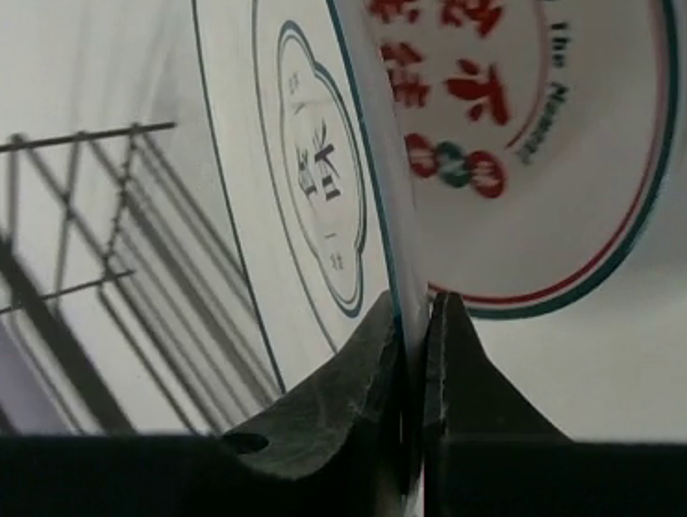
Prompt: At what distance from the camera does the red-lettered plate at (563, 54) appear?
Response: Depth: 19.2 cm.

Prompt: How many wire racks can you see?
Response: One wire rack

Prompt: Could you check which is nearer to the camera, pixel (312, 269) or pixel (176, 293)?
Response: That would be pixel (312, 269).

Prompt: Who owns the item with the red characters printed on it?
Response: I can't tell who owns it from the photo.

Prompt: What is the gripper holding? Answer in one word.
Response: Plate

